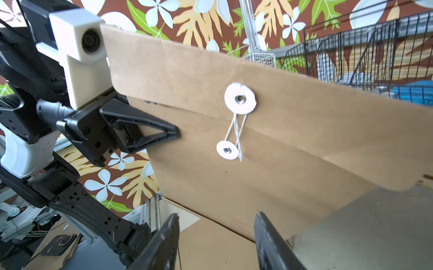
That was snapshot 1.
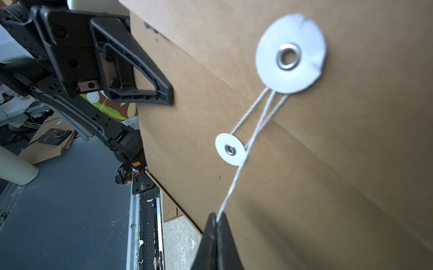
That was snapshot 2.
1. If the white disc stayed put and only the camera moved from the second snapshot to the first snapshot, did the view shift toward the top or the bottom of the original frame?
the top
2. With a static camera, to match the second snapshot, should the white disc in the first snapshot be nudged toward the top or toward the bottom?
toward the top
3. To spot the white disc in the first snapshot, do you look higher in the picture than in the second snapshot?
no
